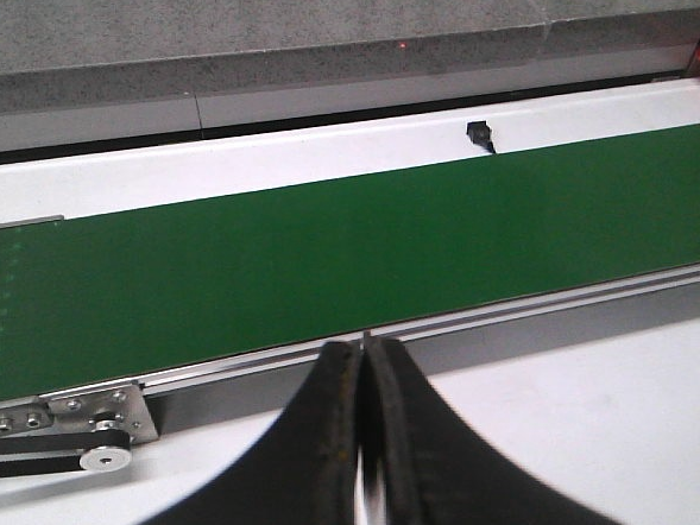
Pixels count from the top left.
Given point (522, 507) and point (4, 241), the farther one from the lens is point (4, 241).
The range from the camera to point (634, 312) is 18.3 in.
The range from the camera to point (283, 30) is 23.0 in.
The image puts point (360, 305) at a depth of 14.9 in.
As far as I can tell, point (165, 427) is 15.7 in from the camera.
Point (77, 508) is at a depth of 14.3 in.
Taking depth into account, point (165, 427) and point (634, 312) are 14.3 in apart.
